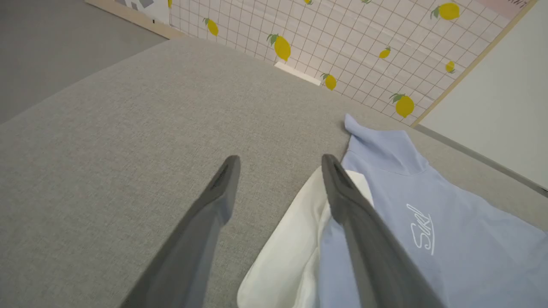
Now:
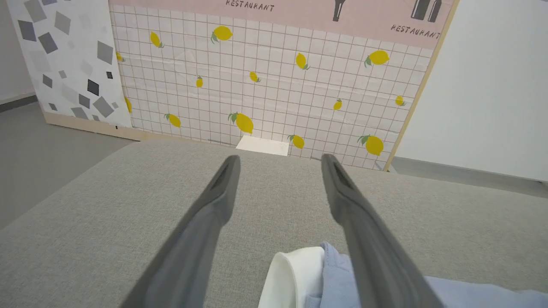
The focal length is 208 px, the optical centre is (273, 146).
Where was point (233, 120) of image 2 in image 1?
[272, 43]
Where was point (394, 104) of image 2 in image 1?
[443, 68]
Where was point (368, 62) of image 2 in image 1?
[435, 14]
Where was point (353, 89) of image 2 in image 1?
[407, 40]
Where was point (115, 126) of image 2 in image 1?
[152, 20]
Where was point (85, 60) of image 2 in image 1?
out of view
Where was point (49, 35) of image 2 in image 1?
out of view
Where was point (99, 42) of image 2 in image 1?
out of view
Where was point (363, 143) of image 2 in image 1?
[394, 101]
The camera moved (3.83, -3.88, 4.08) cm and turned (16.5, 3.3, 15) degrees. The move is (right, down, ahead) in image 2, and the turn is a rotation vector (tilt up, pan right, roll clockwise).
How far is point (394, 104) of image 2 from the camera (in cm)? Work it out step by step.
In image 1: (443, 68)
Lens distortion: too large to triangulate
Depth by eye ≈ 81.6 cm
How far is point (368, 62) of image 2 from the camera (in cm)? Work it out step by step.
In image 1: (435, 14)
Lens distortion: too large to triangulate
Depth by eye ≈ 76.0 cm
